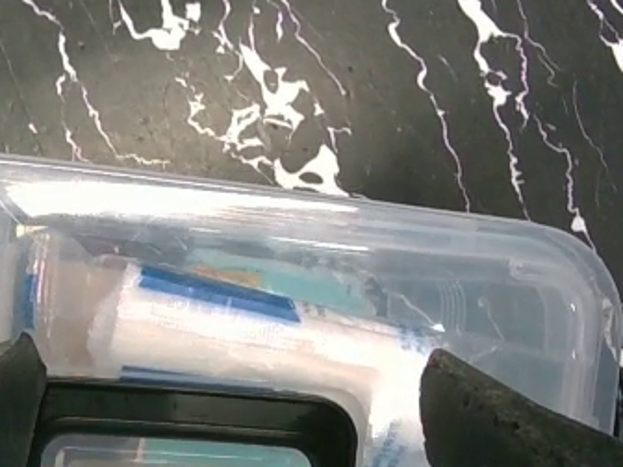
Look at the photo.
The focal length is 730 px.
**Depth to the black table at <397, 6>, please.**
318 mm

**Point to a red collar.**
I don't see the red collar anywhere in the frame.

